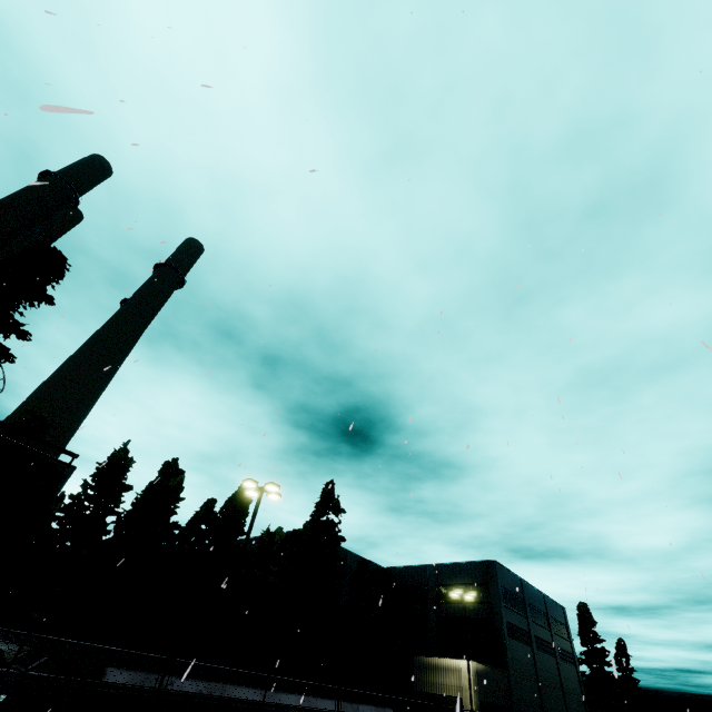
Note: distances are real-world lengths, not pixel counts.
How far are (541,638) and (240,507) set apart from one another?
41.1 m

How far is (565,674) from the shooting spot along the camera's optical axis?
150ft

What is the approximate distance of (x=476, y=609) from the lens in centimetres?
4009

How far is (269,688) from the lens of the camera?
9875 mm

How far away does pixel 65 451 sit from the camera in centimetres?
847

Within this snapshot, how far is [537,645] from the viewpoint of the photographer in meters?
42.7

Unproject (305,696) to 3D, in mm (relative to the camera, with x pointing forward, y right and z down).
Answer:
(10438, -1484, 9997)

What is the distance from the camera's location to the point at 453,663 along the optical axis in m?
31.7

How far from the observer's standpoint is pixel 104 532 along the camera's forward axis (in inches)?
1291

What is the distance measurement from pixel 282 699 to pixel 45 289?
21077mm

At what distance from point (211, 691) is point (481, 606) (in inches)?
1615

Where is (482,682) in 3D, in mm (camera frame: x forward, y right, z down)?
(31359, 11123, 28762)

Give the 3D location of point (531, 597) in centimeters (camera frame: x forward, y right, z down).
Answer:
(4641, 2284, 3154)

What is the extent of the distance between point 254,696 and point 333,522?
18.9m

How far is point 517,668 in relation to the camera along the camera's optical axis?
3703cm

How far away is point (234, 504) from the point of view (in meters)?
34.0
